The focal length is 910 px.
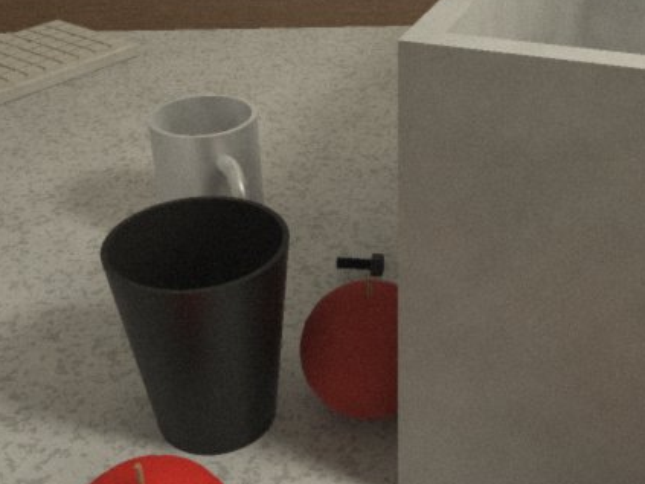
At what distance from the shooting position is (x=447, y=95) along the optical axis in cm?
31.0

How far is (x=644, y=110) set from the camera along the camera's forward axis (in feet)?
0.935

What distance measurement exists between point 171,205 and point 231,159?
0.091 metres

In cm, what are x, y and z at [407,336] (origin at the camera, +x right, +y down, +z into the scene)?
(3.5, 3.8, 37.1)

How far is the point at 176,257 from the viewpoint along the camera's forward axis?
468mm

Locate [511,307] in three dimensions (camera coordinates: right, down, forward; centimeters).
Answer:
(7.2, 2.5, 34.4)

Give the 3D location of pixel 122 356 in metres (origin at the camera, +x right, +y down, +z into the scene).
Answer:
(-0.111, 0.063, 0.524)

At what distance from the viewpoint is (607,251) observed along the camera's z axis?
0.316 m

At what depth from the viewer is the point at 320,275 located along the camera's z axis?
0.584 metres

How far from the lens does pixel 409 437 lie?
0.399m

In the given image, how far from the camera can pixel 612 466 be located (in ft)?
1.191

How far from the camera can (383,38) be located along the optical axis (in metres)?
0.964

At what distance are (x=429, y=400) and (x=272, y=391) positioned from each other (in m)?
0.100

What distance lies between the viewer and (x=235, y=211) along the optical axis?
0.459 metres

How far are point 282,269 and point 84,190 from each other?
0.323 meters

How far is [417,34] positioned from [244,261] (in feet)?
0.625
